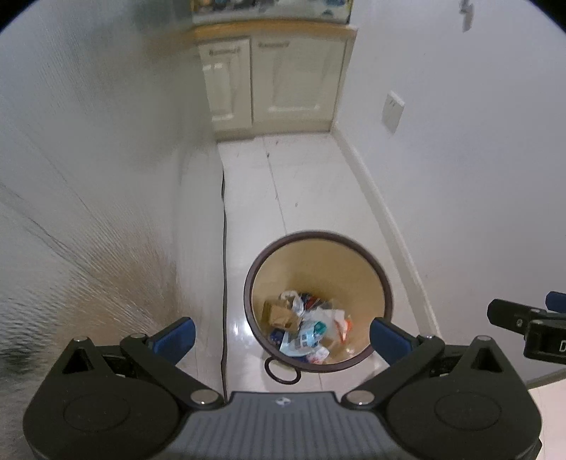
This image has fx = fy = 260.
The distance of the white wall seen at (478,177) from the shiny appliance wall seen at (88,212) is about 60 cm.
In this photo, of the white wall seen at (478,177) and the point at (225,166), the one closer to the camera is the white wall seen at (478,177).
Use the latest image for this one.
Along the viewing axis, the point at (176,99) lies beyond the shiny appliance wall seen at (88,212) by 23 cm.
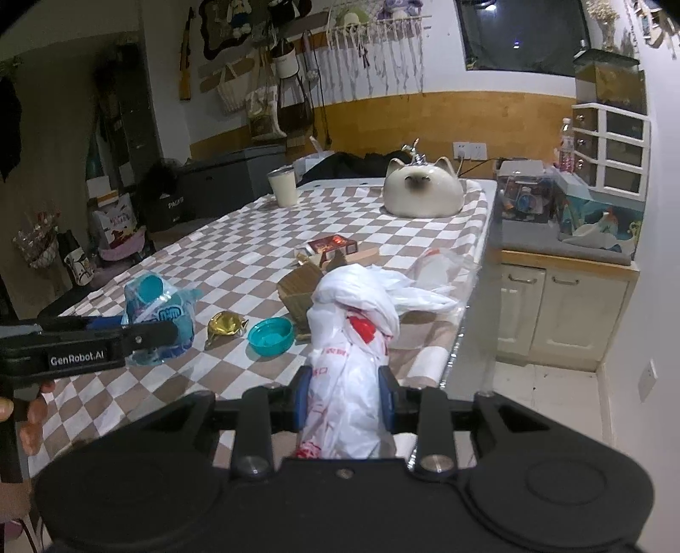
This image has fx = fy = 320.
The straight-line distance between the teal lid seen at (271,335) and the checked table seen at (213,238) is 50 cm.
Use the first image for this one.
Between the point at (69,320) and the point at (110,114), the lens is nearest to the point at (69,320).
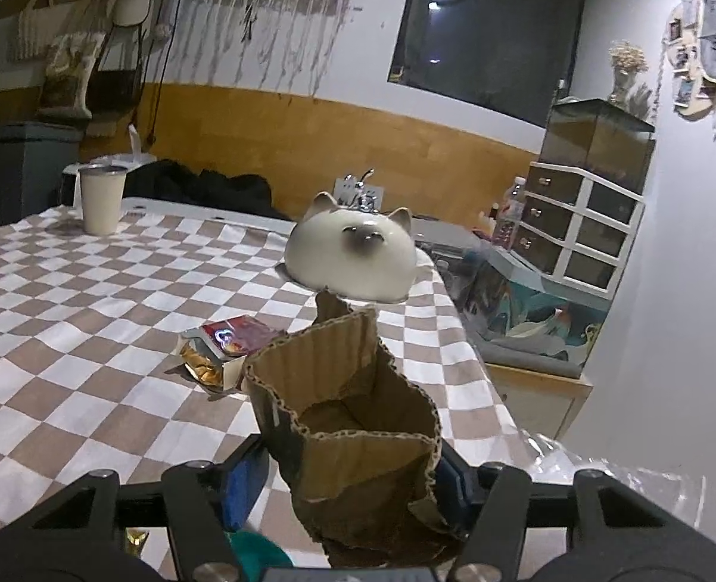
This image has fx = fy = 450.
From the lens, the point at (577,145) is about 104 cm away.
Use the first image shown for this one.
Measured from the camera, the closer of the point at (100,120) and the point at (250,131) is the point at (100,120).
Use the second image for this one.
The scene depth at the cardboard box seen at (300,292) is 35 cm.
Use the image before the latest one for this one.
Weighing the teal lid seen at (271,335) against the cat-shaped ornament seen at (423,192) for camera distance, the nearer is the teal lid.
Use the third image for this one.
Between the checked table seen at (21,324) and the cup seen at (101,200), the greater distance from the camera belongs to the cup.
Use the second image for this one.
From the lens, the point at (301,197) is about 93 cm away.
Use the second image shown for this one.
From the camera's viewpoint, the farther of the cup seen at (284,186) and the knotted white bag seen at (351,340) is the cup.
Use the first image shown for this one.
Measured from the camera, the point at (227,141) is 104 cm away.
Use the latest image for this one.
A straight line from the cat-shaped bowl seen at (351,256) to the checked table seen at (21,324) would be 39 cm long.
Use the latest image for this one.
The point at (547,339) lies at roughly 112 cm from the camera.
